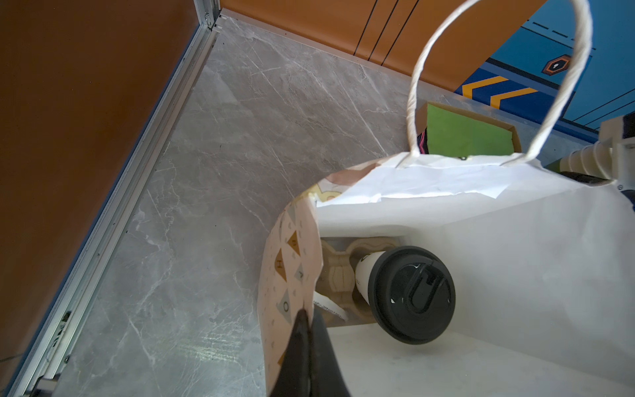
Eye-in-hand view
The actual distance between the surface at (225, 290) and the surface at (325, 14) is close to 0.536 metres.
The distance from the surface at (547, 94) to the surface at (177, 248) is 0.848 metres.
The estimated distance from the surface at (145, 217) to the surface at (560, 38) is 0.799 metres.
